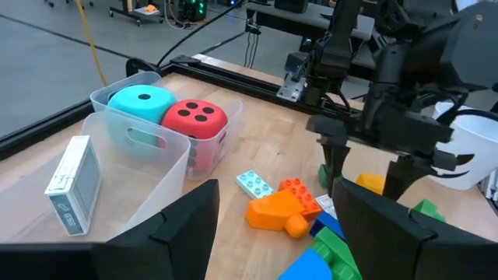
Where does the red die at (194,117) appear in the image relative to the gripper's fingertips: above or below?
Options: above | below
above
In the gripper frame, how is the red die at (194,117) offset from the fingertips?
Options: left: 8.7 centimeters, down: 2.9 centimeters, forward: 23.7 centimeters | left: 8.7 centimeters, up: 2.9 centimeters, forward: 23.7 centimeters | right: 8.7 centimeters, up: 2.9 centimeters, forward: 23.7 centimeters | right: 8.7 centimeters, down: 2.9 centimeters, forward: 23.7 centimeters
left: 8.7 centimeters, down: 2.9 centimeters, forward: 23.7 centimeters
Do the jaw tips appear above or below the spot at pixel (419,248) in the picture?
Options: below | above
above
